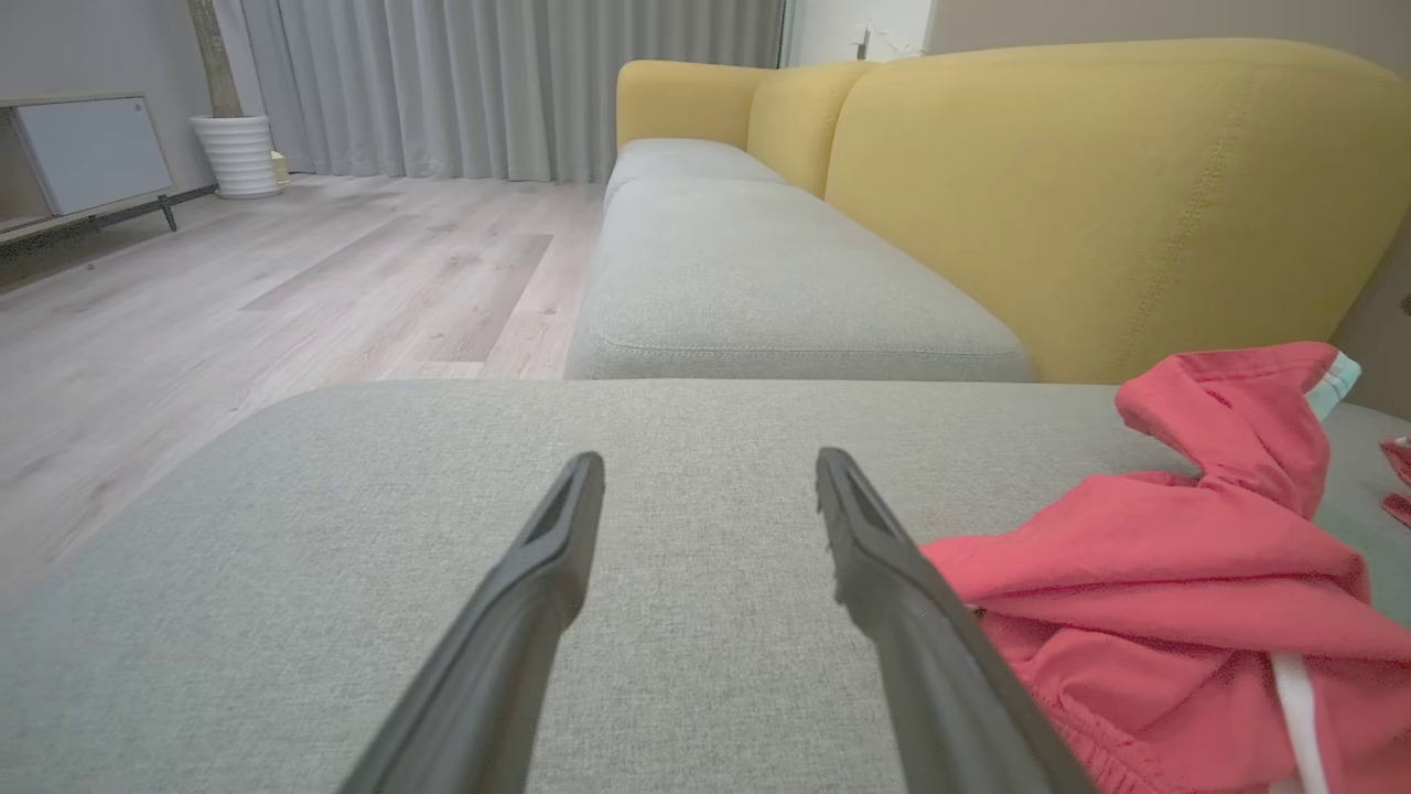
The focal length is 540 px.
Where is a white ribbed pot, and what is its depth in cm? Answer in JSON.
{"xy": [237, 145], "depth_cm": 248.3}
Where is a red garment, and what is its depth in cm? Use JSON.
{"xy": [1173, 577], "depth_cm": 19.7}
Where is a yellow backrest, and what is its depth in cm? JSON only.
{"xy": [1149, 189], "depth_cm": 54.9}
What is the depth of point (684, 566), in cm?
25.3
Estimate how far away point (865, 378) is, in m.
0.610
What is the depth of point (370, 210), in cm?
251.1
